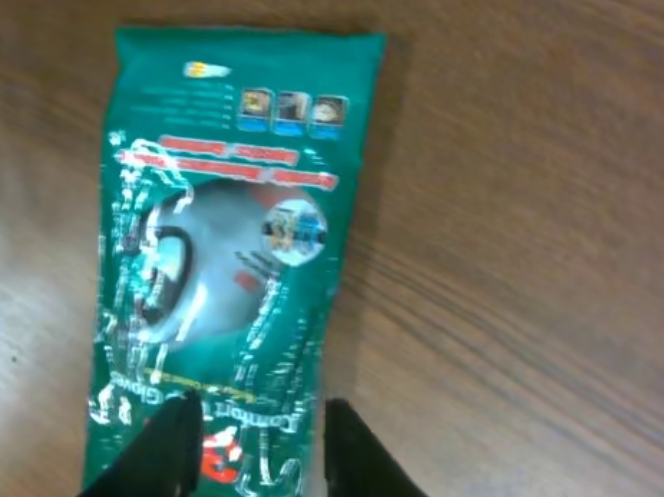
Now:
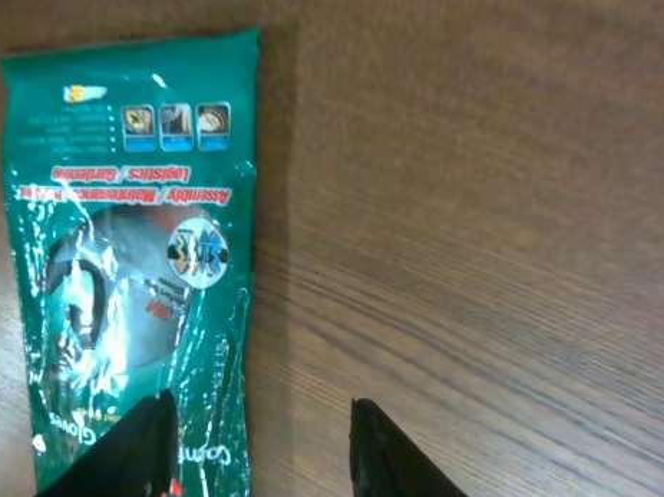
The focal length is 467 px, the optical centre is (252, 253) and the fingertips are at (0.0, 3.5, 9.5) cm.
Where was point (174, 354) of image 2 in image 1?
[255, 323]
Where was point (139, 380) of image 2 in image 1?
[215, 345]
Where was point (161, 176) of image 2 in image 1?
[268, 157]
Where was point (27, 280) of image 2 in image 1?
[112, 239]
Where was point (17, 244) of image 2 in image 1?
[107, 205]
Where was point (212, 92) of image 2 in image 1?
[333, 86]
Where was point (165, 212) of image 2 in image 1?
[267, 191]
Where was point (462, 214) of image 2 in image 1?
[540, 223]
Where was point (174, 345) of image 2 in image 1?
[256, 316]
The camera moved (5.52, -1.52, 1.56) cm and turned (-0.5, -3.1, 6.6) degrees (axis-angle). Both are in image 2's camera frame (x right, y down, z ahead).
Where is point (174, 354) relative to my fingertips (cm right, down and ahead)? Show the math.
Match in image 1: (255, 323)
Lens distortion: small
Corrected for the turn = (255, 323) rotated by (0.5, 3.1, -6.6) degrees = (288, 317)
Parallax in x = 288 - 174 = 114 px
Pixels from centre = 288 - 252 = 36 px
Depth = (focal length * move right - pixels from centre * move ahead) / parallax = (467 * 5.52 - 36 * 1.56) / 114 = (2577.84 - 56.16) / 114 = 2521.68 / 114 = 22.1 cm
Right of the camera = (x - centre x) * depth / focal length = (174 - 252) * 22.1 / 467 = -3.7 cm
Down from the camera = (y - centre y) * depth / focal length = (354 - 253) * 22.1 / 467 = 4.8 cm
Offset = (right, down, depth) - fingertips = (-3.7, 4.8, 22.1) - (0.0, 3.5, 9.5) = (-3.7, 1.3, 12.6) cm
Would the fingertips close on that exact spot? no
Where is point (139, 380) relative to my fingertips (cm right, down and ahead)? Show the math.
Match in image 1: (215, 345)
Lens distortion: small
Corrected for the turn = (215, 345) rotated by (0.5, 3.1, -6.6) degrees = (251, 343)
Parallax in x = 251 - 139 = 112 px
Pixels from centre = 251 - 252 = -1 px
Depth = (focal length * move right - pixels from centre * move ahead) / parallax = (467 * 5.52 - (-1) * 1.56) / 112 = (2577.84 - (-1.56)) / 112 = 2579.4 / 112 = 23.0 cm
Right of the camera = (x - centre x) * depth / focal length = (139 - 252) * 23.0 / 467 = -5.6 cm
Down from the camera = (y - centre y) * depth / focal length = (380 - 253) * 23.0 / 467 = 6.3 cm
Offset = (right, down, depth) - fingertips = (-5.6, 6.3, 23.0) - (0.0, 3.5, 9.5) = (-5.6, 2.8, 13.5) cm
Would the fingertips close on that exact spot? no
